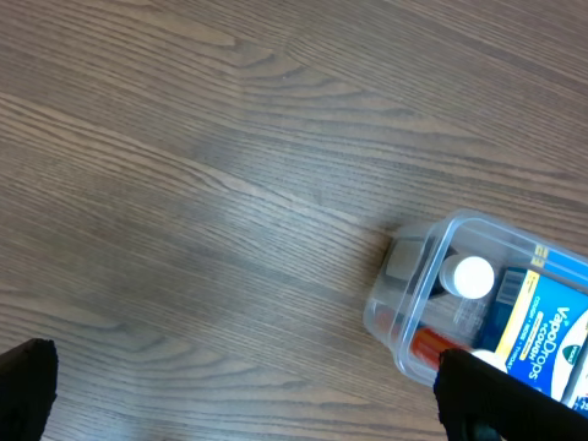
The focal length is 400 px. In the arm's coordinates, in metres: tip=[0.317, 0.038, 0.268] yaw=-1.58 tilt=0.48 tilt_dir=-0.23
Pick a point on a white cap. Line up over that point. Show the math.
White cap: at (466, 270)
Where the gripper would land: (210, 260)
Error right in the picture ≈ 0.172 m
Error up in the picture ≈ 0.005 m, ignoring height (the point only appears below the landing spot because of the viewpoint)
Picture right, in the arm's axes = (cos(yaw), sin(yaw)) = (cos(-1.58), sin(-1.58)) = (-0.009, -1.000)
Picture up, in the arm's axes = (-sin(yaw), cos(yaw)) = (1.000, -0.009)
Move = error right · picture right + error up · picture up = 0.172 · (-0.009, -1.000) + 0.005 · (1.000, -0.009) = (0.003, -0.172) m
Goal = tip + move = (0.317, 0.038) + (0.003, -0.172) = (0.320, -0.134) m
Length of the move = √(0.003² + (-0.172)²) = 0.172 m
Already lined up (within 0.02 m)? 0.172 ≥ 0.02, so no
